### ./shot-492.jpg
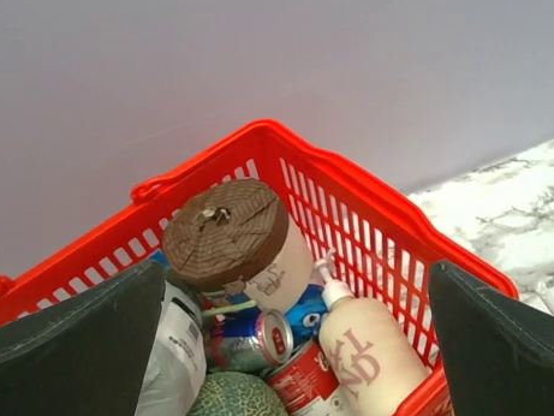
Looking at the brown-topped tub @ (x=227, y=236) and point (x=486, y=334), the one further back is the brown-topped tub @ (x=227, y=236).
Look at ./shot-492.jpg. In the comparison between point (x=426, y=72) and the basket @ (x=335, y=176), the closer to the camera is the basket @ (x=335, y=176).
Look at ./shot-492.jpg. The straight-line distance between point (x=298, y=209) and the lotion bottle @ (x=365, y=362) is 0.187m.
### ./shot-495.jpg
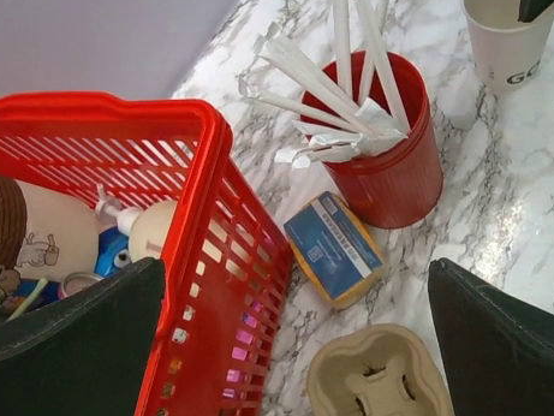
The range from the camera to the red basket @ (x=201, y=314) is 0.332m.
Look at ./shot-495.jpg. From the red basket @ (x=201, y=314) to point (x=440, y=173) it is 0.277m.
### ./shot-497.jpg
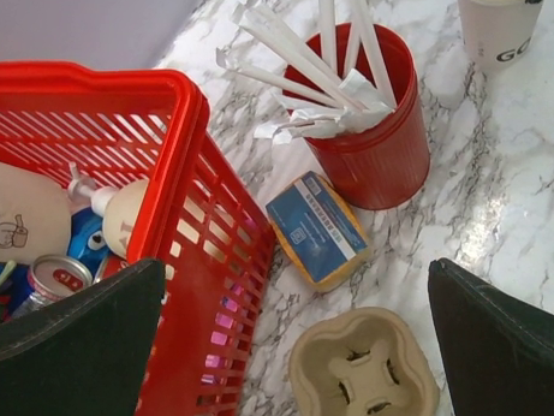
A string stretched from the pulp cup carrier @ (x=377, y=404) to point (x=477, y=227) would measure 0.186m.
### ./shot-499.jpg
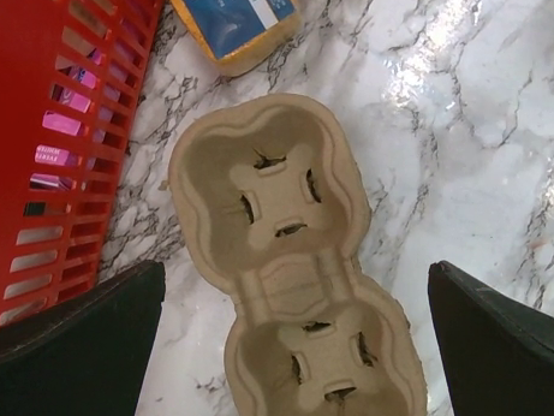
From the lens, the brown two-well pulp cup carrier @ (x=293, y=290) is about 0.261m away.
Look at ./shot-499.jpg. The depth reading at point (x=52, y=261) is 0.294m.
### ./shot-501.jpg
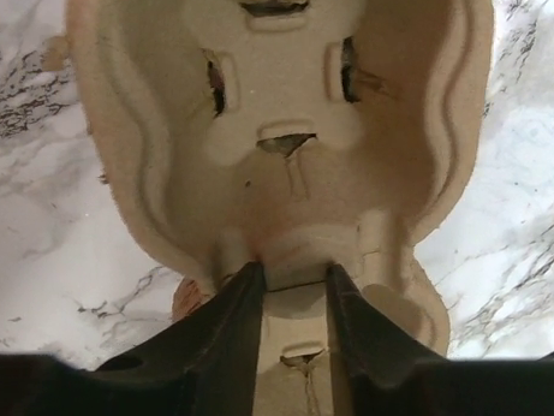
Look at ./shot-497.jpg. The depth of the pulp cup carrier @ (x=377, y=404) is 0.383m.
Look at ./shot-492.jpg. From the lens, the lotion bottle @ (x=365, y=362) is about 0.409m away.
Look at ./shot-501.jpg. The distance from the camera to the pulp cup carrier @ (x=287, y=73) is 0.149m.
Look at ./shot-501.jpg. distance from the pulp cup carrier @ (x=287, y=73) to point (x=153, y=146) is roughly 0.051m
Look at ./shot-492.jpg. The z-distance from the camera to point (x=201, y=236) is 0.426m.
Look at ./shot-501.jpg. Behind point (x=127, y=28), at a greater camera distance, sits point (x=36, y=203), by 0.102m.
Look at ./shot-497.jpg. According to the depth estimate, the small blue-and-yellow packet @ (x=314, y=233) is 0.454m from the camera.
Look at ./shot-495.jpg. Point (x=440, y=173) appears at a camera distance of 0.465m.
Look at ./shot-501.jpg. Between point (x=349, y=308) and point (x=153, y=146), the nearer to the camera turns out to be point (x=349, y=308).
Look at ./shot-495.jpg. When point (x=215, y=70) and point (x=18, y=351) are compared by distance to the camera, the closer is point (x=18, y=351).
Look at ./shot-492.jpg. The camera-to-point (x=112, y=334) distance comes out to 0.115m.
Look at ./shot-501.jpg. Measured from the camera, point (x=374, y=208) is 0.143m away.
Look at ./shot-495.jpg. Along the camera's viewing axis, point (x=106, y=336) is 0.112m out.
